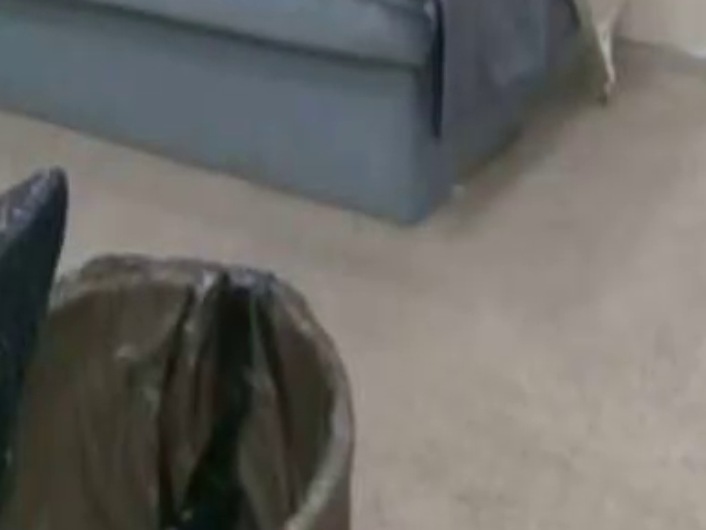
[request] Need the farther of the trash can @ <189, 527> and the spot at <235, 239> from the camera.
[reply] My answer is the spot at <235, 239>.
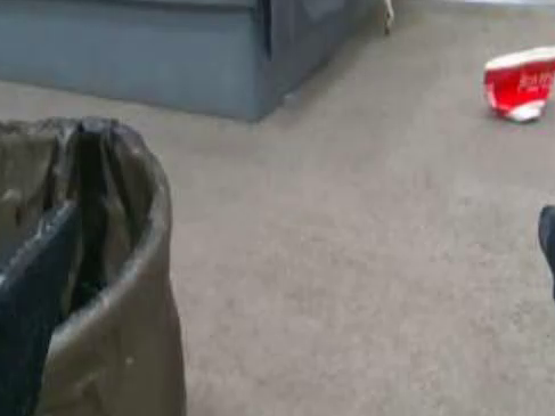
[request] Need the farther of the spot at <386, 393> and the spot at <223, 146> from the camera.
[reply] My answer is the spot at <223, 146>.
